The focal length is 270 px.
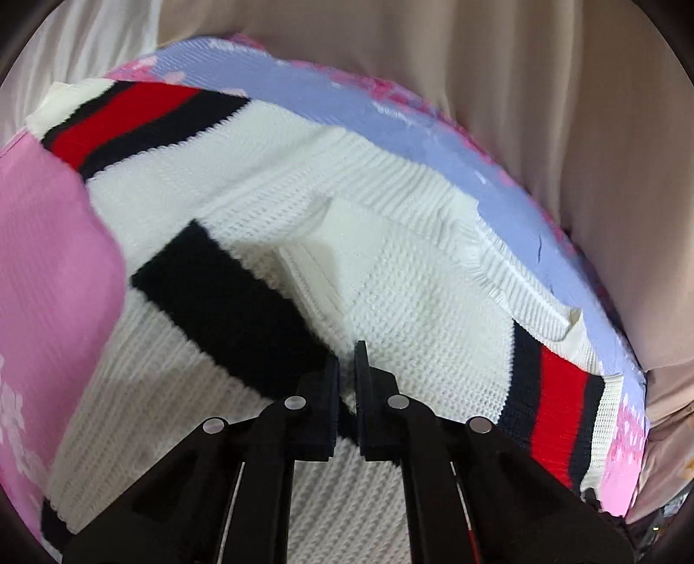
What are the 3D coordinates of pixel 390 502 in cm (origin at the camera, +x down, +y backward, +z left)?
(10.9, -9.8, -2.2)

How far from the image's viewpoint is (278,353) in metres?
0.113

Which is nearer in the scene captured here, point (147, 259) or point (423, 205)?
point (147, 259)

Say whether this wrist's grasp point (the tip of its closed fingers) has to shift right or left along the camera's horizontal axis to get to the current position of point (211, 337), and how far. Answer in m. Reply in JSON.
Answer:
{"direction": "left", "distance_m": 0.059}

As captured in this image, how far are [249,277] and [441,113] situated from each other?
0.410 m

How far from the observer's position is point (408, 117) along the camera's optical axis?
0.926 ft

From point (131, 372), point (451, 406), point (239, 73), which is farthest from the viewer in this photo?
point (239, 73)

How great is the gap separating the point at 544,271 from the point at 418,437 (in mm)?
288

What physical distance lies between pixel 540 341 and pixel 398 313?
0.518 feet

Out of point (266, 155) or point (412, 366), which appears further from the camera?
point (266, 155)

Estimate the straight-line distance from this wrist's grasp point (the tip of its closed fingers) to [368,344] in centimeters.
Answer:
1.3

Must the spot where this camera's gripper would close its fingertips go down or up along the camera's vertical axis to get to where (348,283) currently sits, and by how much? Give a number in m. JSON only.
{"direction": "up", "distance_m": 0.034}

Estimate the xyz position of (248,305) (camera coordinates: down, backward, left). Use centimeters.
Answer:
(1.0, -11.7, 4.5)

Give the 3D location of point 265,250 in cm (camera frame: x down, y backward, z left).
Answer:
(-1.6, -13.1, 4.1)

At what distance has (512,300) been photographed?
19.8 cm

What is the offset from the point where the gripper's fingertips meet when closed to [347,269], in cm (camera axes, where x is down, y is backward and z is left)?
(-4.1, -0.9, -0.1)

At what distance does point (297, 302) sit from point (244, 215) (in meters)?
0.056

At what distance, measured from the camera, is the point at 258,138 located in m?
0.164

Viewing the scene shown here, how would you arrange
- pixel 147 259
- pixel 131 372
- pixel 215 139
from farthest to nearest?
pixel 215 139
pixel 147 259
pixel 131 372

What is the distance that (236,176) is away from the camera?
144 millimetres

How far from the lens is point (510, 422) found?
5.28 inches

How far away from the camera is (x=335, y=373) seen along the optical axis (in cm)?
10.0

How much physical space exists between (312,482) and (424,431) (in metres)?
0.068

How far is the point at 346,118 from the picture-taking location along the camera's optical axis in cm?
22.9

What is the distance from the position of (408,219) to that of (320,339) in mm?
106

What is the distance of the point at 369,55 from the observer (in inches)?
11.74

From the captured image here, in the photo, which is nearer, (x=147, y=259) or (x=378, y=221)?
(x=147, y=259)
